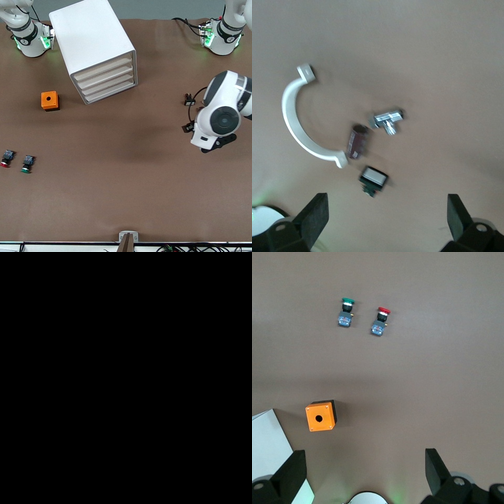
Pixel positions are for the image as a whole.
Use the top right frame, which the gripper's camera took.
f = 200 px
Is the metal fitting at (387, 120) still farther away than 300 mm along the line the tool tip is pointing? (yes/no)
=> No
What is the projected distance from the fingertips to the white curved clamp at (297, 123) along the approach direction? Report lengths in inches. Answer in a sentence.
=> Along the gripper's pointing direction, the white curved clamp at (297, 123) lies ahead of the fingertips by 9.9 in.
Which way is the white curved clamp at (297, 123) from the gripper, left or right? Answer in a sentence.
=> The white curved clamp at (297, 123) is positioned to the gripper's left.
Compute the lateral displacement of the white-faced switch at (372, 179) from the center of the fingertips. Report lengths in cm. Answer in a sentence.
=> The TCP must translate sideways to align with the white-faced switch at (372, 179), by 4.4 cm left.
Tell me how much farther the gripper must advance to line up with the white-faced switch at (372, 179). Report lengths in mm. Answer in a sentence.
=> For the fingertips to be even with the white-faced switch at (372, 179), the arm must advance 219 mm.
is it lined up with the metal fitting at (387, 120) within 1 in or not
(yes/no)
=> No
